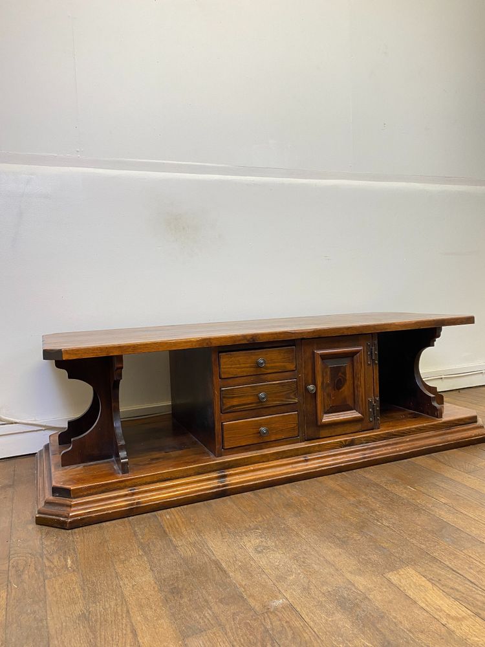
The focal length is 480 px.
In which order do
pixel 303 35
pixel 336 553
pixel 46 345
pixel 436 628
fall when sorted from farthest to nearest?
pixel 303 35
pixel 46 345
pixel 336 553
pixel 436 628

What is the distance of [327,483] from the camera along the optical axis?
1583 millimetres

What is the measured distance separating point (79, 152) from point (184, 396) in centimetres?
115

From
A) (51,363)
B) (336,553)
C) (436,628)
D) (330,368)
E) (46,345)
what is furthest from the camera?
(51,363)

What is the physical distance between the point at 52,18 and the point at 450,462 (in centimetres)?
239

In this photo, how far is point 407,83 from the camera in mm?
2723

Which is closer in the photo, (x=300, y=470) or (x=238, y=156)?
(x=300, y=470)

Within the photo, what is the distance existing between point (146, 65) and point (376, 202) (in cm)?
136

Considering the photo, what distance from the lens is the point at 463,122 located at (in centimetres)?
288

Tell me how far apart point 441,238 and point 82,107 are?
2051 mm

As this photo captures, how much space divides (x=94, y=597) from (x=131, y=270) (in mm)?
1411

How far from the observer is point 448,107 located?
111 inches

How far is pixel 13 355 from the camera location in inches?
78.7

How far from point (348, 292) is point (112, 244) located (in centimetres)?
125

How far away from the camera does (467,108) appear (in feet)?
9.46

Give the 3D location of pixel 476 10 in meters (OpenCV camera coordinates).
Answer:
(1.39, -1.86, 2.86)

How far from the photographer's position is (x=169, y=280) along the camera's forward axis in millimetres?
2223

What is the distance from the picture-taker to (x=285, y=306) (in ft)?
8.03

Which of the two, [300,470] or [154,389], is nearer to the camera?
[300,470]

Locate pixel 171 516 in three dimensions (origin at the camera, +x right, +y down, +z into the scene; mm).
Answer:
(-208, 561, 1398)

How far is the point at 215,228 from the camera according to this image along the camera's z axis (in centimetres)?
230

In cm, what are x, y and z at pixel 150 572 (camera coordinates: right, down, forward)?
(-21, 57, 111)

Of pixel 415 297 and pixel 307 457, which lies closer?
pixel 307 457
